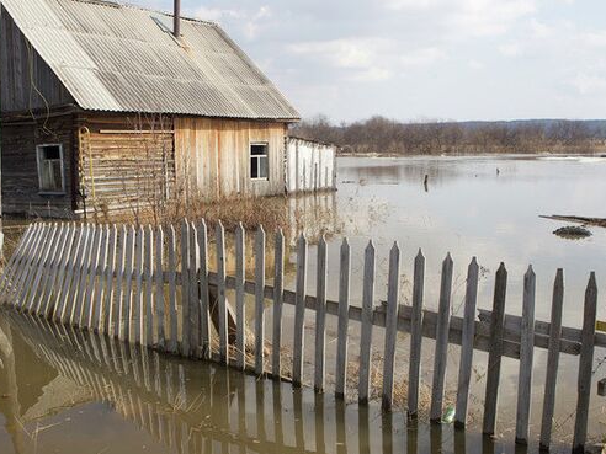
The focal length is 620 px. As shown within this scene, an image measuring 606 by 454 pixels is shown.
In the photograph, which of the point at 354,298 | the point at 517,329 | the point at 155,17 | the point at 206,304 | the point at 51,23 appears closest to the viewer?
the point at 517,329

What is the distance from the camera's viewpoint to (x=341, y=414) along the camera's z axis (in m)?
4.99

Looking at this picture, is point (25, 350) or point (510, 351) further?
point (25, 350)

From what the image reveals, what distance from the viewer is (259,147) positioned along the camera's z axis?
2332 cm

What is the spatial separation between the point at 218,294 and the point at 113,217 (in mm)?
11643

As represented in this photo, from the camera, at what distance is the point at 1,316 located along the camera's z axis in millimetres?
7656

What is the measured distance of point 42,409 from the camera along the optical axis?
510cm

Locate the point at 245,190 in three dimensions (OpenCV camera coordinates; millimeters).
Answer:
(-2021, -1301, 21921)

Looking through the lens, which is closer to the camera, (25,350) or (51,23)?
(25,350)

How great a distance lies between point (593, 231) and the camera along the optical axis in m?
15.7

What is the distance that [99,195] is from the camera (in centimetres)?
1685

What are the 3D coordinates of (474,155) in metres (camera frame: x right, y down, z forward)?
(21.42, -8.92, 78.50)

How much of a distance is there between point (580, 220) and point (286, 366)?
13.6 meters

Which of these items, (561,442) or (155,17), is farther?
(155,17)

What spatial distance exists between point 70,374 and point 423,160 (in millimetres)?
62255

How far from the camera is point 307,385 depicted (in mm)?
5515

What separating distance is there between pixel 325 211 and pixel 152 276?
13518 millimetres

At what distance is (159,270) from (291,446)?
2.41m

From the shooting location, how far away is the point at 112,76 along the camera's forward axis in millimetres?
17591

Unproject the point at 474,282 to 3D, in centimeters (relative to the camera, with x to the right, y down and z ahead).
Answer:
(118, 38, 434)

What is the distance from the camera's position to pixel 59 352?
6432mm

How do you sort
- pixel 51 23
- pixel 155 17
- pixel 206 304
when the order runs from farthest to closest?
pixel 155 17 > pixel 51 23 > pixel 206 304

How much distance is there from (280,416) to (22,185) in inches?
617
